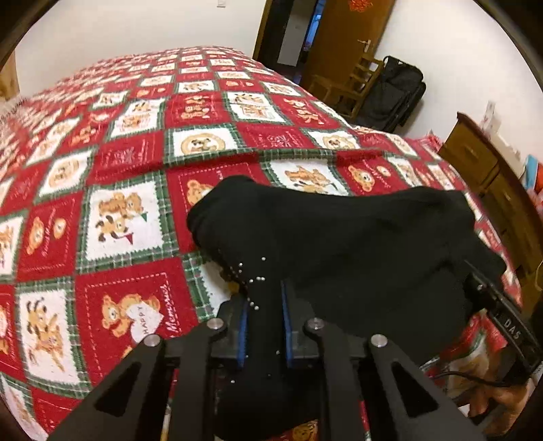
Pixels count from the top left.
Prompt: If you measured from the camera, how much farther would the point at [211, 115] be than the point at [289, 344] in cm? Tell me briefly.
Response: By about 19.6 cm.

Prompt: Is the point at [313, 177] or the point at [138, 165] the nearer one? Answer in a sentence.
Response: That's the point at [138, 165].

Prompt: How far is it from the point at [211, 115] over to the point at [264, 108] in cm? Tell me briefly.
Response: Close to 9.7 cm.

